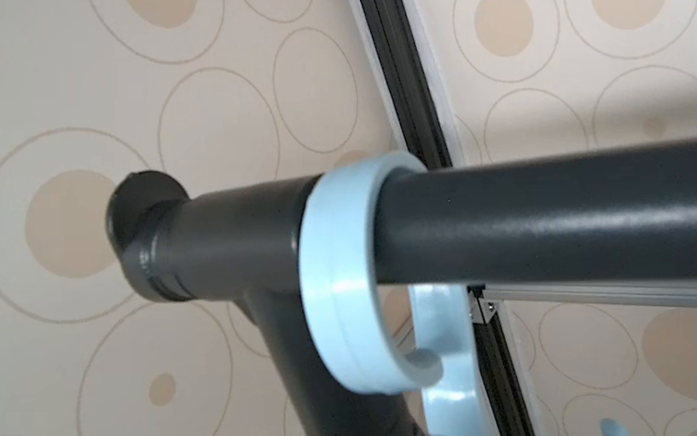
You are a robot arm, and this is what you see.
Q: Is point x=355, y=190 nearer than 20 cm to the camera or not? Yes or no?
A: Yes.
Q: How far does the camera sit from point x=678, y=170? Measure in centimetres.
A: It's about 7.1 cm away.
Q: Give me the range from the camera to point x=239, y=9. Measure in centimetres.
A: Somewhere near 43.6 cm.
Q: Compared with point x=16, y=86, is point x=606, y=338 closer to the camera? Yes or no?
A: No.
